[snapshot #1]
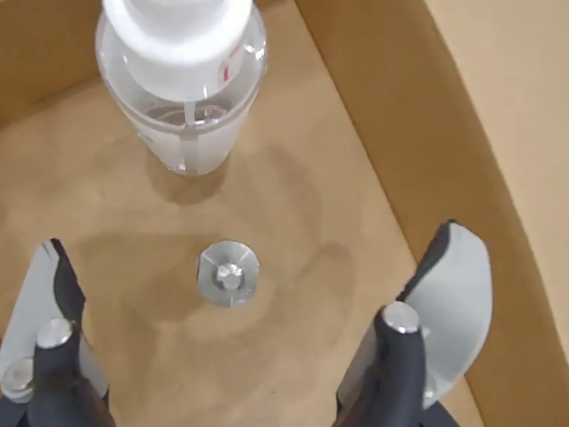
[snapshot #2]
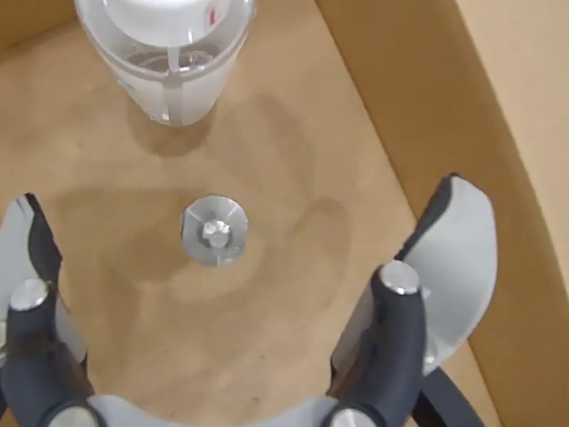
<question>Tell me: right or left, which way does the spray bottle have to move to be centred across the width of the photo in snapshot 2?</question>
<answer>Right</answer>
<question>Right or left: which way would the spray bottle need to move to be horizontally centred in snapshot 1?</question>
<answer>Right</answer>
